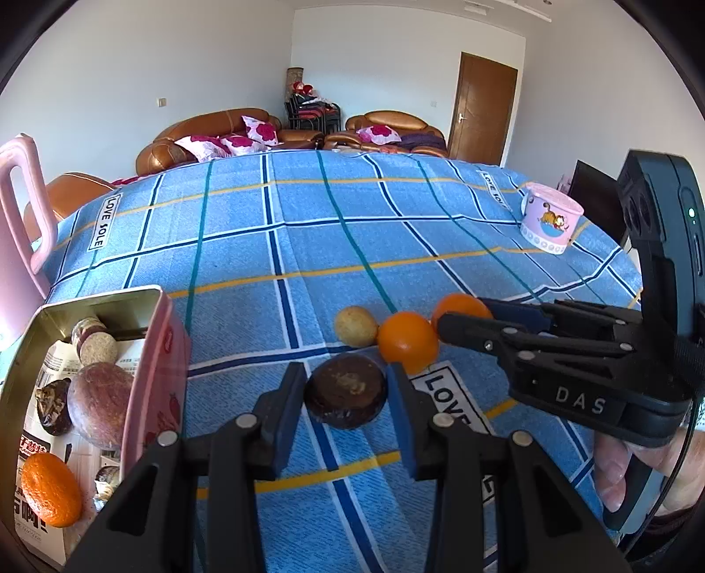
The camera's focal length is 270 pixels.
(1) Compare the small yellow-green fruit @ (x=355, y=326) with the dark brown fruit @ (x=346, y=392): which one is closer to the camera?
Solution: dark brown fruit
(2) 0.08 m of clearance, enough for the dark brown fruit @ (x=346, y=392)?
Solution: Yes.
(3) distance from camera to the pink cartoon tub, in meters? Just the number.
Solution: 0.290
